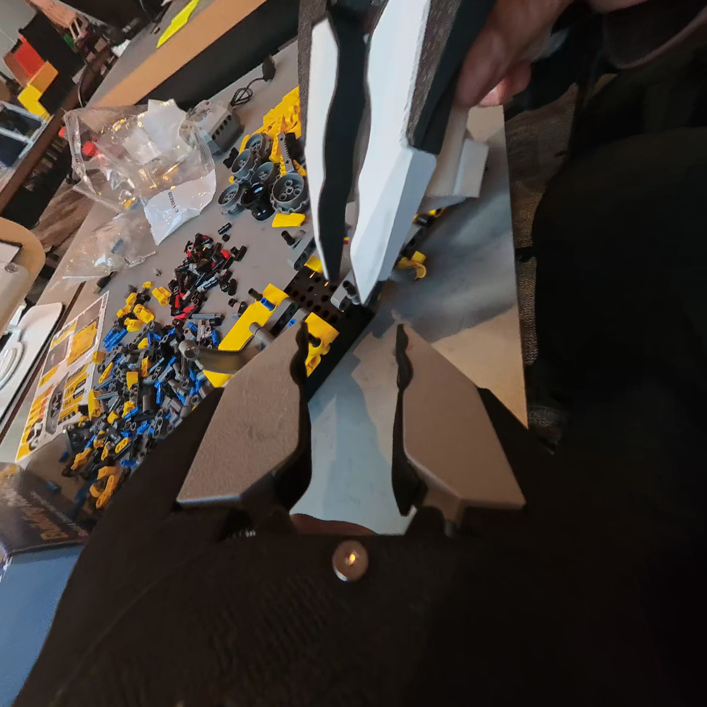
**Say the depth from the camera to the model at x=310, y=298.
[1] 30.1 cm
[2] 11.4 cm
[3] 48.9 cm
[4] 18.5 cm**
4

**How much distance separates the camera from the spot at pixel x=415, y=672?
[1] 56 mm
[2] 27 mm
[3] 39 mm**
3

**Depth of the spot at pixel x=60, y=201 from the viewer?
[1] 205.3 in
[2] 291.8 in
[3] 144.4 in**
3

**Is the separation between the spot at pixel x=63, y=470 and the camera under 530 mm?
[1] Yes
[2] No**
1

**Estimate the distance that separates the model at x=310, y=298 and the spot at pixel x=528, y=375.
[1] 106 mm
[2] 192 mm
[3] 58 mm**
2

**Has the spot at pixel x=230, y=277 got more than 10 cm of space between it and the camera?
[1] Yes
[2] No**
1

